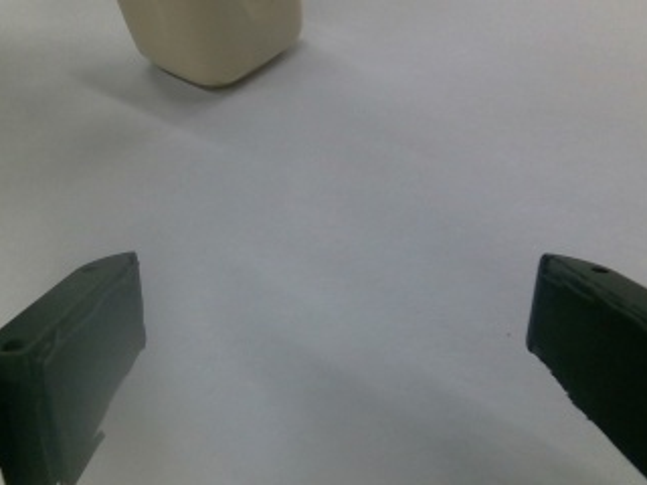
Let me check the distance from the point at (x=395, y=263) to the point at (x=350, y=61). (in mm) About 141 millimeters.
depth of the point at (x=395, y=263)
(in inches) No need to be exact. About 6 inches.
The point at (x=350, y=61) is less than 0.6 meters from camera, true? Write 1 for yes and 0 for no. 1
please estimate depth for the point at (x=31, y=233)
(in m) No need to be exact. About 0.18 meters.
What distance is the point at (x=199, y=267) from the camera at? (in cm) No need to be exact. About 16 centimeters.
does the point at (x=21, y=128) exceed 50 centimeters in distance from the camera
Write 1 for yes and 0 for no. 0
